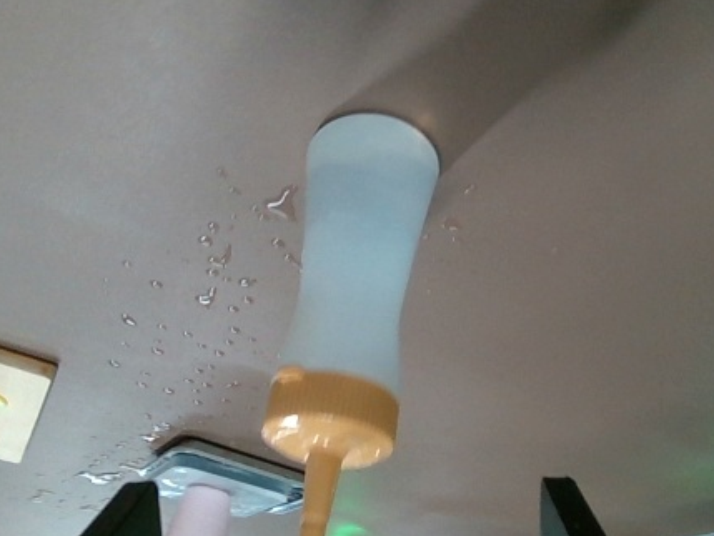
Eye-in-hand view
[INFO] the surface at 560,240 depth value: 382 mm
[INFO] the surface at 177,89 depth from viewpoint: 328 mm
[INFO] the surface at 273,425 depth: 260 mm
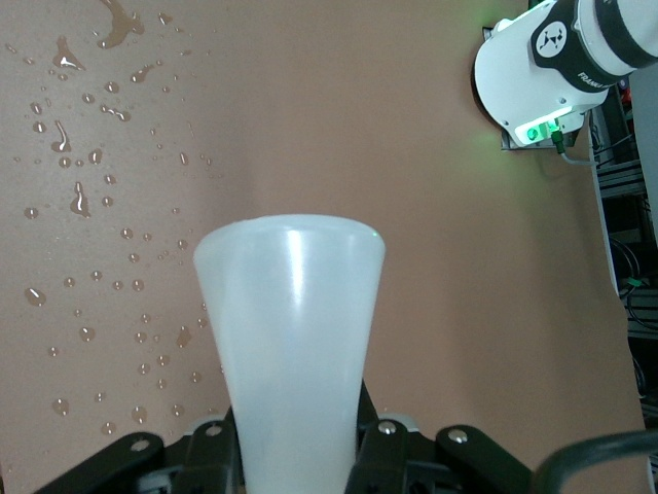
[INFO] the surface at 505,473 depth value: 95 mm
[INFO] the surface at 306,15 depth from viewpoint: 468 mm
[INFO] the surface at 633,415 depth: 648 mm
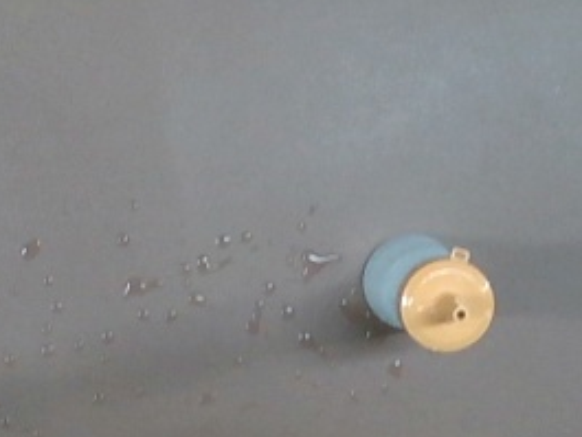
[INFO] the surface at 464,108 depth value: 645 mm
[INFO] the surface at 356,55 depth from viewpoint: 645 mm
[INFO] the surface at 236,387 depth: 649 mm
